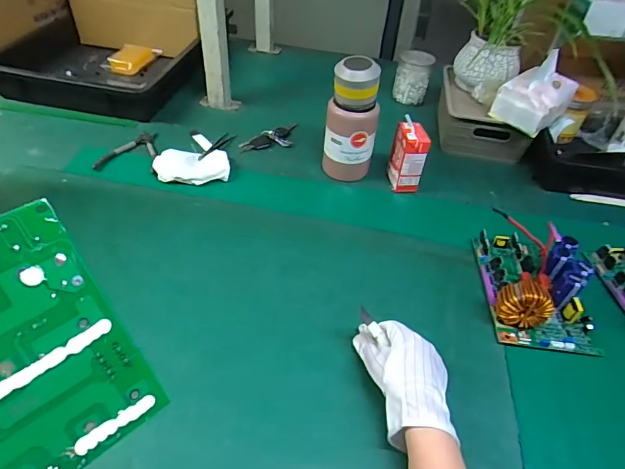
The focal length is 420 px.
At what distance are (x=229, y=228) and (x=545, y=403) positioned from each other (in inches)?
19.25

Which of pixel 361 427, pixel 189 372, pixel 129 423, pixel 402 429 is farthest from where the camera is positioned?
pixel 189 372

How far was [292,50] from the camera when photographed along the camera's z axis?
1174 mm

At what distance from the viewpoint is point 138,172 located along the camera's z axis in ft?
2.402

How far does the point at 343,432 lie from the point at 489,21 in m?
0.775

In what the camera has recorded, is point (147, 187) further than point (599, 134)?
No

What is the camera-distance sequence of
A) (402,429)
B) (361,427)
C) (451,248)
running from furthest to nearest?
(451,248)
(361,427)
(402,429)

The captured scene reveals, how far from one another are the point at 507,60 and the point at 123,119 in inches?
30.22

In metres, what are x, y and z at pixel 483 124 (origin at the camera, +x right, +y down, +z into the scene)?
(0.321, -0.206, 0.794)

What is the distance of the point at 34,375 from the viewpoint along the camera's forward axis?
220mm

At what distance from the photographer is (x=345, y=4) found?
1179 mm

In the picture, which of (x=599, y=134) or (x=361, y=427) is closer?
(x=361, y=427)

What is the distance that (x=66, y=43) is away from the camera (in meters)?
1.072

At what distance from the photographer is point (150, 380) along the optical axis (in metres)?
0.252

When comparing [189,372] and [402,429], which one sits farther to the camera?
[189,372]

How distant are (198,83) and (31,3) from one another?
0.420m

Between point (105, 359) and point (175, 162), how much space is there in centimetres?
56.0

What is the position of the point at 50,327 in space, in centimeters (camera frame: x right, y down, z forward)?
(-14.1, 5.0, 22.7)

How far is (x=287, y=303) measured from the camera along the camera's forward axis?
0.567 m

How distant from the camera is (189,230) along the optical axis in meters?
0.663

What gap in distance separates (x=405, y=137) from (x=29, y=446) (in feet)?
2.082

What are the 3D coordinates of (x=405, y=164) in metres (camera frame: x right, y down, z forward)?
(0.158, -0.120, 0.719)

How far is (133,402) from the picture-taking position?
24.6 centimetres
